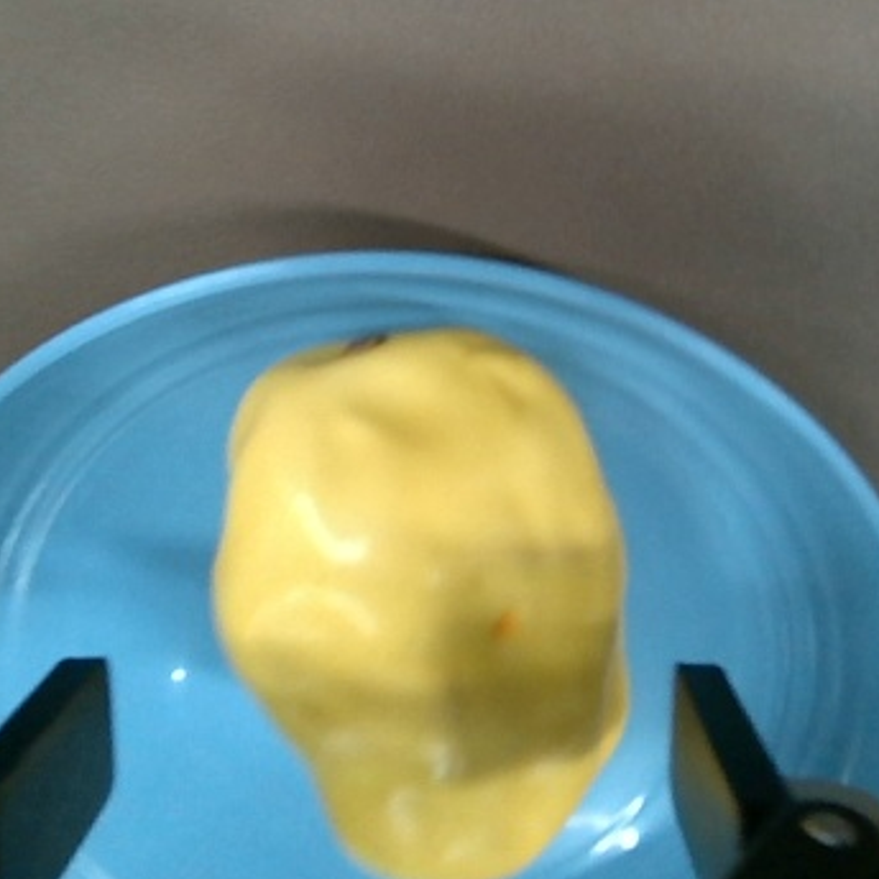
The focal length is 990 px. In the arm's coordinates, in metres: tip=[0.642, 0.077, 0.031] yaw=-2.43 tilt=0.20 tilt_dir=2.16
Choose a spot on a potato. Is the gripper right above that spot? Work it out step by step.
Potato: at (422, 581)
Spot straight below the gripper: (401, 688)
Gap right in the image ≈ 0.005 m
Gap up in the image ≈ 0.035 m
Image right, in the arm's axes = (cos(yaw), sin(yaw)) = (cos(-2.43), sin(-2.43)) = (-0.757, -0.653)
Image up, in the arm's axes = (-sin(yaw), cos(yaw)) = (0.653, -0.757)
Move = gap right * image right + gap up * image up = 0.005 * (-0.757, -0.653) + 0.035 * (0.653, -0.757) = (0.019, -0.030) m
Goal = tip + move = (0.642, 0.077) + (0.019, -0.030) = (0.661, 0.047) m
Distance to move = sqrt(0.019^2 + (-0.030)^2) = 0.036 m
Lined up (within 0.02 m)? 0.036 >= 0.02, so no
